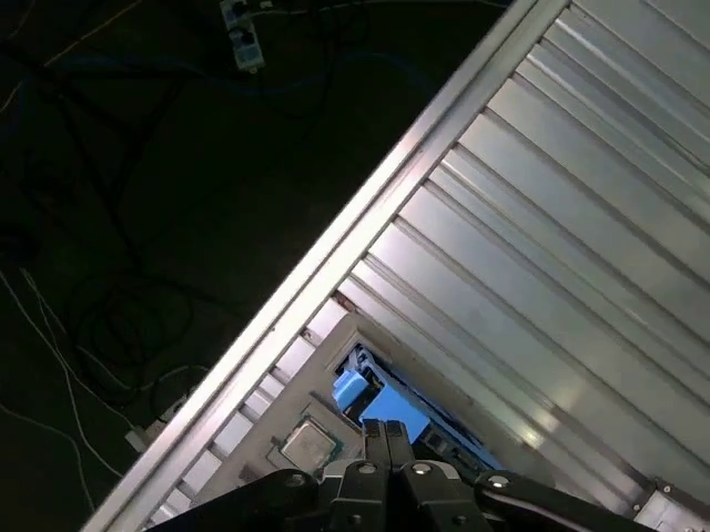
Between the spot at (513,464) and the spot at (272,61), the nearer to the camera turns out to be the spot at (513,464).
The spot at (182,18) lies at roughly 120.4cm from the camera.
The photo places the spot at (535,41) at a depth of 37.1cm.
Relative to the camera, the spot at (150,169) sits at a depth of 120.5cm.
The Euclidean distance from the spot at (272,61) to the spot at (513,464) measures 120.3cm.
